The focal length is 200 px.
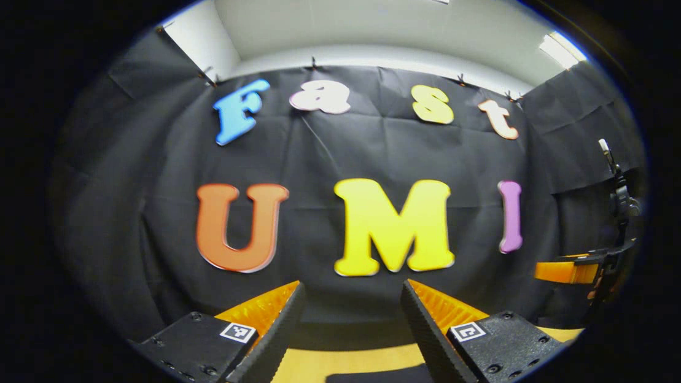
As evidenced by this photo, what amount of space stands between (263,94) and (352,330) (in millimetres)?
904

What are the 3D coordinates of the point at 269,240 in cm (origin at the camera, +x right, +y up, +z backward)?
(-18.6, -14.0, -47.5)

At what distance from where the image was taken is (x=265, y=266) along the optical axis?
0.455 m

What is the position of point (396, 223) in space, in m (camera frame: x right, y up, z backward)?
(0.145, -0.092, -0.484)

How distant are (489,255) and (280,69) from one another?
105.3cm

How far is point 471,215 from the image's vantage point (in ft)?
1.471

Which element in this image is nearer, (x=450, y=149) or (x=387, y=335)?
(x=387, y=335)

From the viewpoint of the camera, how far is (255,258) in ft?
1.509

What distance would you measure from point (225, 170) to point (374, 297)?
0.593 meters

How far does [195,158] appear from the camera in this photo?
540mm

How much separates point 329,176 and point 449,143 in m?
0.403

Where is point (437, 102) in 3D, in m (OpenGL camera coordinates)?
(0.353, 0.390, -0.607)

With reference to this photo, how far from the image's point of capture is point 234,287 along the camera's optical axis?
42.8 centimetres

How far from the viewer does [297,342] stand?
398 millimetres

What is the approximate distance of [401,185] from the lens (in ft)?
1.704

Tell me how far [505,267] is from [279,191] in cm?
74.7

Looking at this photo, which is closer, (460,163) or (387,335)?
(387,335)

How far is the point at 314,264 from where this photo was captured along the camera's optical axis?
46.3cm

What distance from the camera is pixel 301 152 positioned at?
1.796ft

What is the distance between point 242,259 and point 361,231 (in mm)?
334
